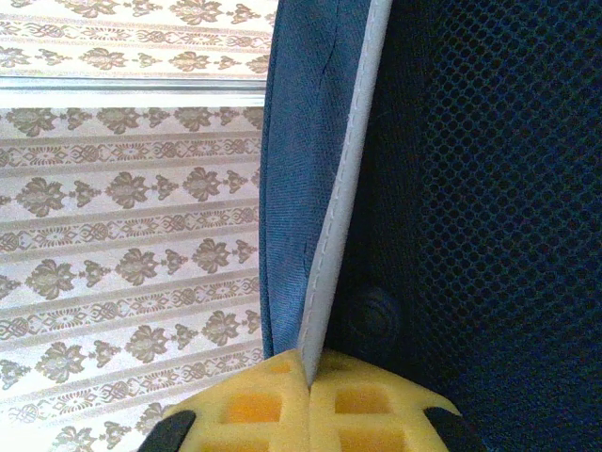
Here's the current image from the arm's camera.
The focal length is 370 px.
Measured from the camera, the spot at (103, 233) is 65.4 cm away.
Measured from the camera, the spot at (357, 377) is 7.4 cm away.
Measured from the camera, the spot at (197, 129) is 72.7 cm away.
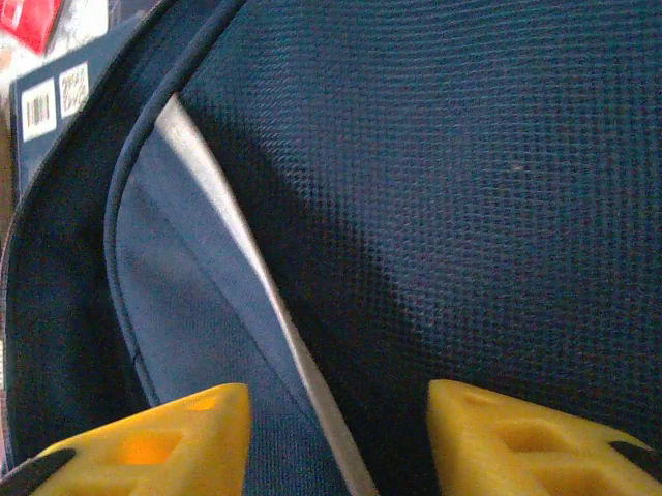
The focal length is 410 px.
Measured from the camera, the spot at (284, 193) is 10.6 cm away.
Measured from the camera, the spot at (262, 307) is 10.3 cm away.
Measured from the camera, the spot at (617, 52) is 7.6 cm away.
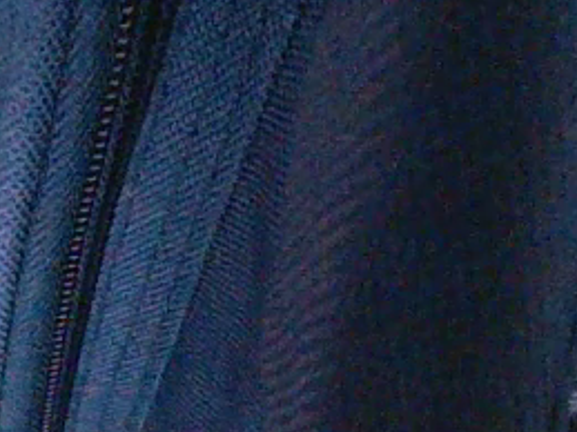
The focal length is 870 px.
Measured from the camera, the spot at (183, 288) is 10.5 cm away.
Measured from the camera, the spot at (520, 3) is 6.9 cm away.
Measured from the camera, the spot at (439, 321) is 7.2 cm away.
